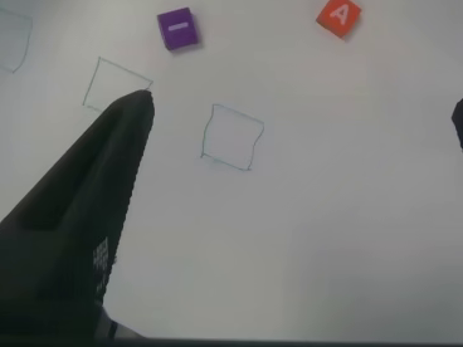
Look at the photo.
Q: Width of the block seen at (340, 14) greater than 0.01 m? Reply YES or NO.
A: YES
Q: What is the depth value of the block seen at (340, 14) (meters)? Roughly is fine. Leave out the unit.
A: 0.37
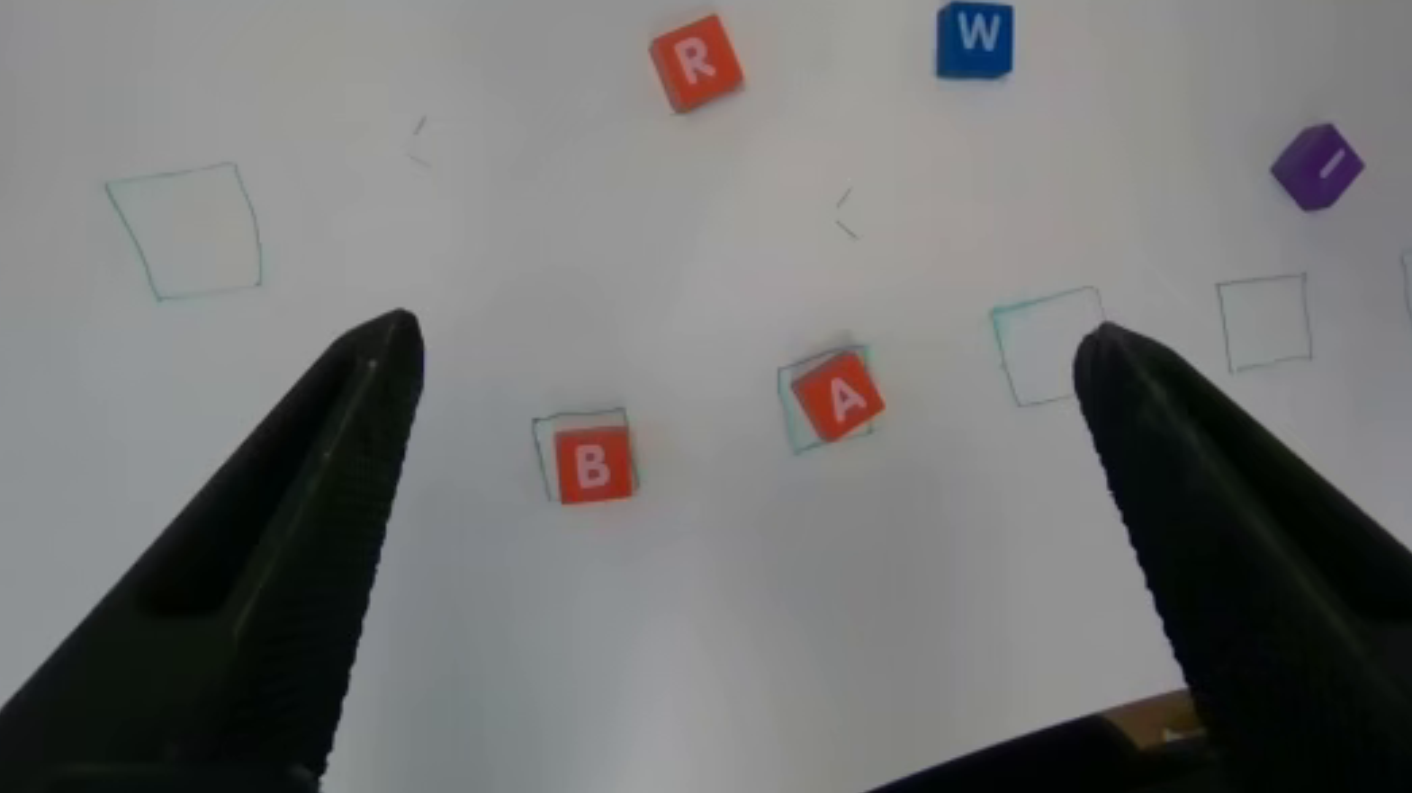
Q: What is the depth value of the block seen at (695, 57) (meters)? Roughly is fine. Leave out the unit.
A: 0.36
